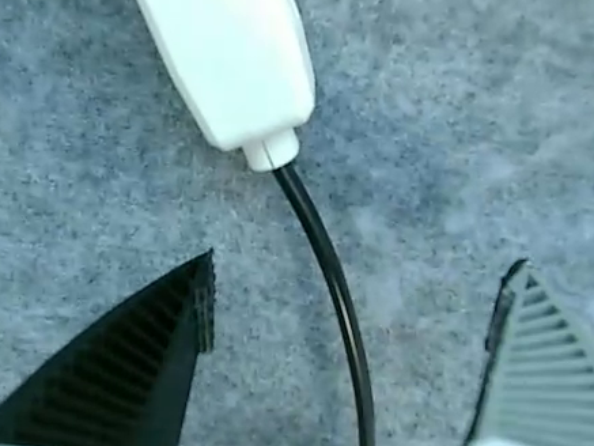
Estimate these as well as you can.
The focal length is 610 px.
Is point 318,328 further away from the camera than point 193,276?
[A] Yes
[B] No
[A]
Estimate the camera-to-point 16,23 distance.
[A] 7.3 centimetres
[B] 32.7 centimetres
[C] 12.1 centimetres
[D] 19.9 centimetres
[C]
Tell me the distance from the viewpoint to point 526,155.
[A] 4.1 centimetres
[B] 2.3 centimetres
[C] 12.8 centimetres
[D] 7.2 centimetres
[C]
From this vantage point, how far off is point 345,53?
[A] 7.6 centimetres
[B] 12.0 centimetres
[B]
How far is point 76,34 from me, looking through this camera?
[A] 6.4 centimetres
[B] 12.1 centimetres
[B]
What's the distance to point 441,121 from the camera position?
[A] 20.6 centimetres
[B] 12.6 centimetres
[B]
